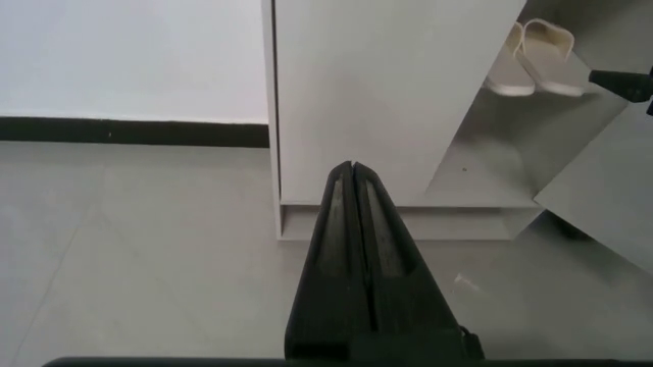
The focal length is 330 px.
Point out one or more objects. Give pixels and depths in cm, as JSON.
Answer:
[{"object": "pale floor", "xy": [134, 254], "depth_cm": 60.0}]

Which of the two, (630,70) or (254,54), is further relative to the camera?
(254,54)

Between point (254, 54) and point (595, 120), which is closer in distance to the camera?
point (595, 120)

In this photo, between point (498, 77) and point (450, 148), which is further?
point (450, 148)

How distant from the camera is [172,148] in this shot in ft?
2.438

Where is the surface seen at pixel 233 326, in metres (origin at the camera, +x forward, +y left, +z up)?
(0.541, 0.146, -0.229)

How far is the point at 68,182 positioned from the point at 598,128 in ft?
3.081

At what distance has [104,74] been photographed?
625mm

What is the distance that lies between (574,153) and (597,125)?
0.168 ft

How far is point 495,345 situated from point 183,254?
0.578 meters

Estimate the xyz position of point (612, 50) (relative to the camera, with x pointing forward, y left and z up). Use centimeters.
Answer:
(45.5, -40.6, 19.1)

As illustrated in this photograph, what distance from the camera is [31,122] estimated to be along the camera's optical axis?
687mm

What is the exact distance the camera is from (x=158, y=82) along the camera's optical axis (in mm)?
642

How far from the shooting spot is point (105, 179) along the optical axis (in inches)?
26.91

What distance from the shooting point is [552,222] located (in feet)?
2.360

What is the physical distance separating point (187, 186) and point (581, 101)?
716 millimetres

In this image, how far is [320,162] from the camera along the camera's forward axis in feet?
1.528

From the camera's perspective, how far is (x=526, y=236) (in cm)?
69.6
